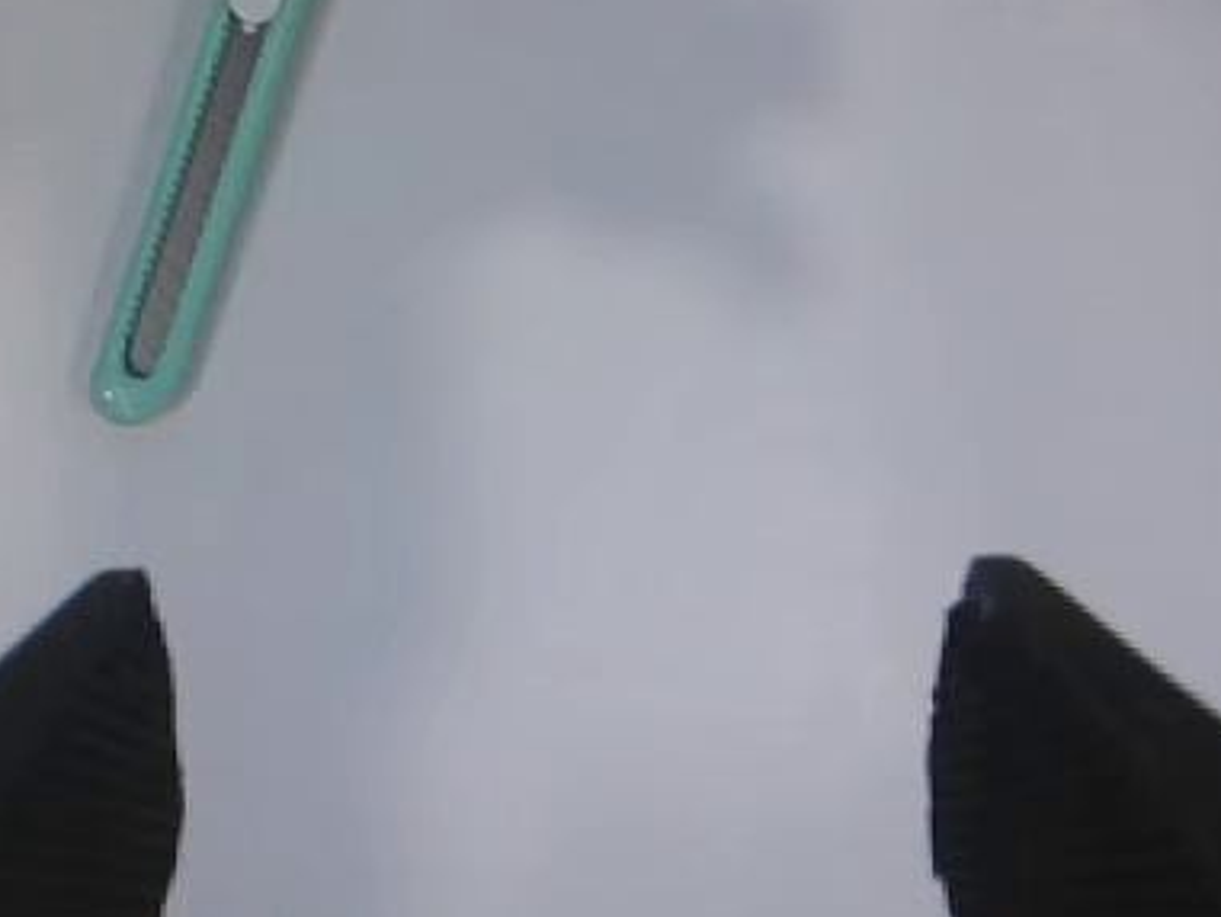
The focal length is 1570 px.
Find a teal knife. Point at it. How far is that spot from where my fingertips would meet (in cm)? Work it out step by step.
Where the fingertips would meet: pixel (543, 611), depth ≈ 12.1 cm
Teal knife: pixel (235, 88), depth ≈ 28.3 cm
Ahead = object depth - fingertip depth = 28.3 - 12.1 = 16.2 cm
Right of the fingertips ≈ -5.7 cm
Down from the fingertips ≈ -6.0 cm
Distance = √(ahead² + right² + down²) = √(16.2² + (-5.7)² + (-6.0)²) = 18.2 cm
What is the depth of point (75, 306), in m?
0.29
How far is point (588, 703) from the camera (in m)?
0.29
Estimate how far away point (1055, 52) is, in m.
0.29
